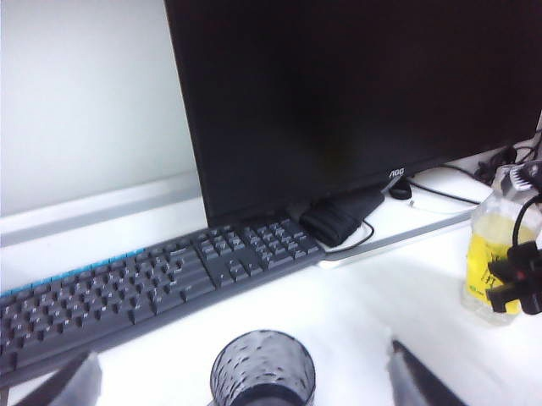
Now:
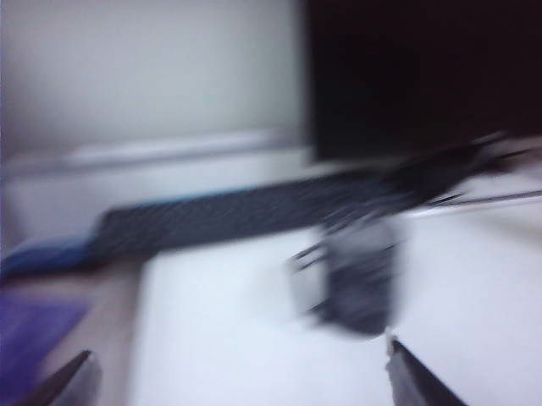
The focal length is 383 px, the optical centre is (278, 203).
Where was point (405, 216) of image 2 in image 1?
[315, 274]
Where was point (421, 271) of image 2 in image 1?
[336, 361]
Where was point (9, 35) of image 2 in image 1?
out of view
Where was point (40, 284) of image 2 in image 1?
out of view
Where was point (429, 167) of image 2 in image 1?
[335, 205]
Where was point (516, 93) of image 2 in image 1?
[415, 131]
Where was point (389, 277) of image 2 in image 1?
out of view
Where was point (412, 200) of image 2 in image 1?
[320, 254]
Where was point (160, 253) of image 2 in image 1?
[22, 381]
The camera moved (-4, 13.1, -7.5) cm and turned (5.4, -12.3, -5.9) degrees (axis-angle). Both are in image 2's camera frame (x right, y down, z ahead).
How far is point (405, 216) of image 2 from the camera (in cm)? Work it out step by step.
Match in image 1: (315, 274)
Lens distortion: small
With the camera's turn undone = (315, 274) rotated by (-5.4, 12.3, 5.9) degrees = (393, 324)
Parallax in y = 324 - 216 = 108 px
Pixels from centre = 324 - 203 = 121 px
Depth = (focal length × move down - pixels from centre × move ahead) / parallax = (383 × 13.1 - 121 × (-7.5)) / 108 = (5017.3 - (-907.5)) / 108 = 5924.8 / 108 = 54.9 cm
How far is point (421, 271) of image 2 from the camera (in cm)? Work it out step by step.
Match in image 1: (336, 361)
Lens distortion: small
With the camera's turn undone = (336, 361) rotated by (-5.4, 12.3, 5.9) degrees = (408, 426)
Parallax in y = 426 - 271 = 155 px
Pixels from centre = 426 - 203 = 223 px
Depth = (focal length × move down - pixels from centre × move ahead) / parallax = (383 × 13.1 - 223 × (-7.5)) / 155 = (5017.3 - (-1672.5)) / 155 = 6689.8 / 155 = 43.2 cm
